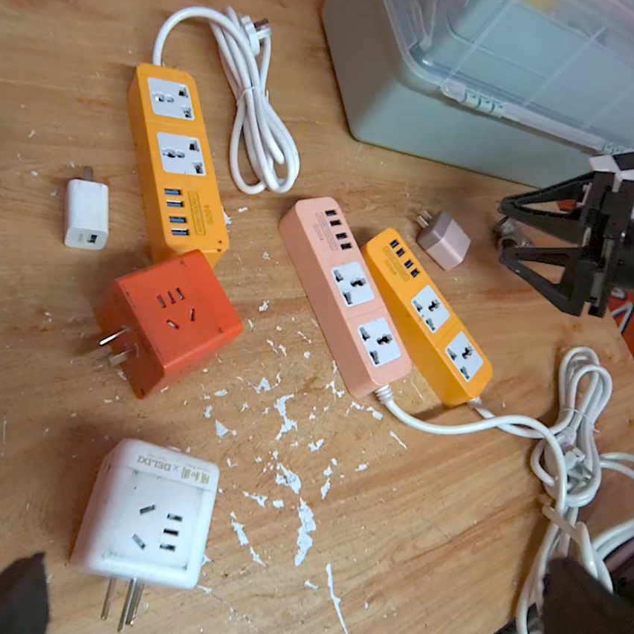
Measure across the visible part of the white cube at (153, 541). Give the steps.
Physical size ~ 6.0 cm
Opposite edges: (83, 519), (203, 557)
Size in pixels = sqrt((203 - 83)**2 + (557 - 519)**2) = 126 px
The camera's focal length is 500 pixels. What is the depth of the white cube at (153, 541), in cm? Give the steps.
Distance from the camera = focal length * physical size / size in pixels = 500 * 6.0 / 126 = 23.8 cm
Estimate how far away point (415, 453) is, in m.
0.412
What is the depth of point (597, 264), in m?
0.410
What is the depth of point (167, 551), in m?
0.241
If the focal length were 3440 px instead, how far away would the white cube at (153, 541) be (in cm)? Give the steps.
Distance from the camera = focal length * physical size / size in pixels = 3440 * 6.0 / 126 = 163.8 cm
